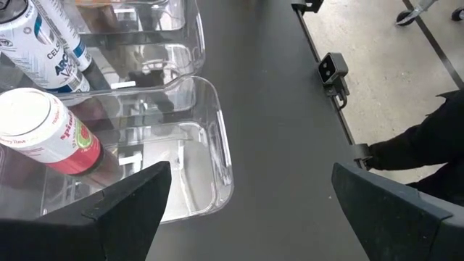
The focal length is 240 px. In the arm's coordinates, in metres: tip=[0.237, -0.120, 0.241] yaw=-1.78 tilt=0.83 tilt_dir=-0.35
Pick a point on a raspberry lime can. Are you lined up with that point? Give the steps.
Raspberry lime can: pixel (44, 133)
Going straight down, the gripper lands at: (216, 226)
Error right in the image ≈ -0.180 m
Error up in the image ≈ 0.072 m
Image right, in the arm's axes = (cos(yaw), sin(yaw)) = (cos(-1.78), sin(-1.78)) = (-0.208, -0.978)
Image up, in the arm's axes = (-sin(yaw), cos(yaw)) = (0.978, -0.208)
Move = error right × image right + error up × image up = -0.180 × (-0.208, -0.978) + 0.072 × (0.978, -0.208) = (0.108, 0.161) m
New position = tip + move = (0.237, -0.120) + (0.108, 0.161) = (0.345, 0.041) m
Length of the move = √(0.108² + 0.161²) = 0.194 m
Lined up (within 0.02 m)? 0.194 ≥ 0.02, so no
